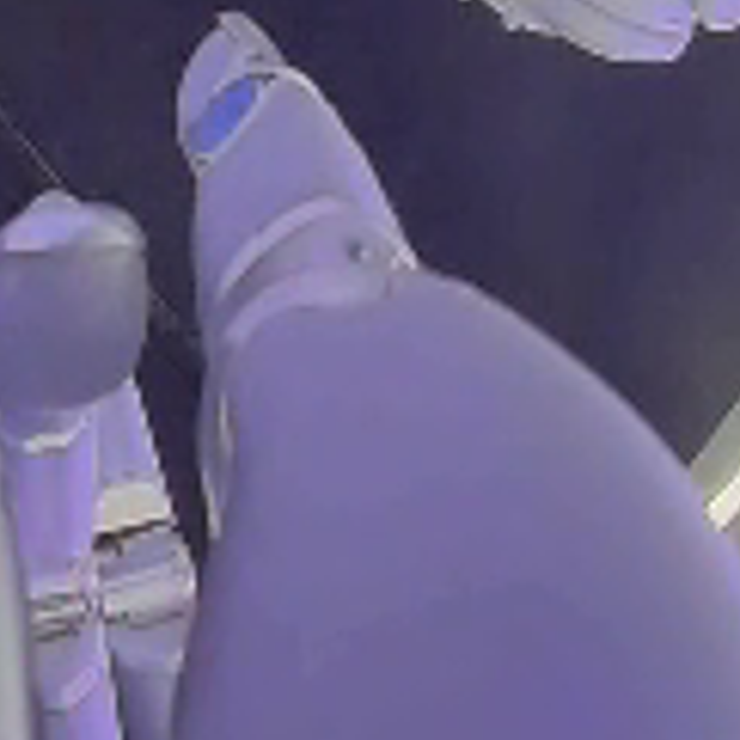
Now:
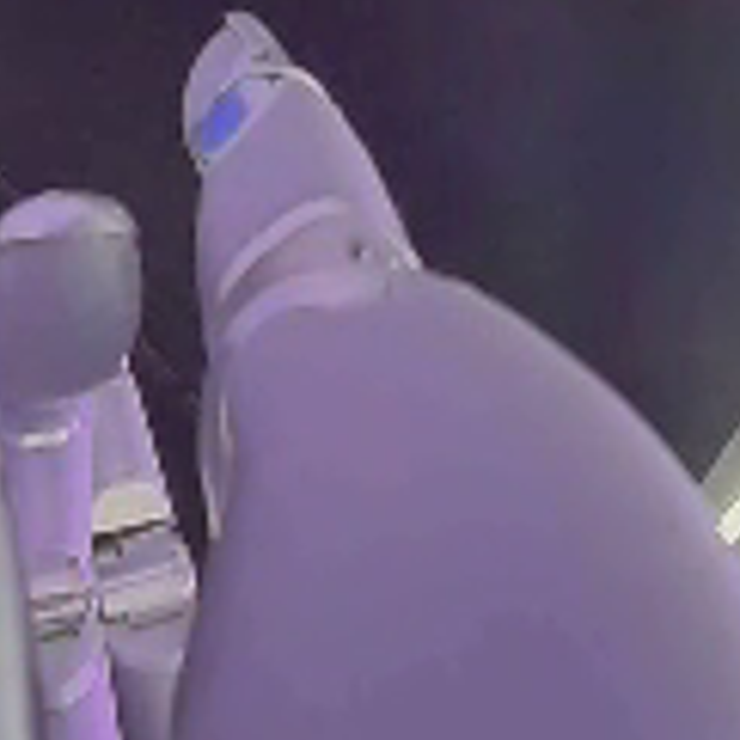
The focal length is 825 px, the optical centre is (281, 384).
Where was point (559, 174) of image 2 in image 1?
[565, 137]
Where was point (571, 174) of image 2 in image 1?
[578, 138]
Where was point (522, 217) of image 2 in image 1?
[528, 178]
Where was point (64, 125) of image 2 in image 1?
[72, 73]
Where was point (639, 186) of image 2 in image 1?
[644, 153]
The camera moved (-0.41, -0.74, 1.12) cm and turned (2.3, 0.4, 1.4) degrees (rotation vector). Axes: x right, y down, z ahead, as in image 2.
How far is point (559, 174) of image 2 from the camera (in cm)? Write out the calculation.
Same point in image 1: (565, 137)
Lens distortion: too large to triangulate
Estimated depth ≈ 114.4 cm
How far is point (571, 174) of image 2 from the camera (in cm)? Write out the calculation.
Same point in image 1: (578, 138)
Lens distortion: too large to triangulate
Estimated depth ≈ 114.4 cm
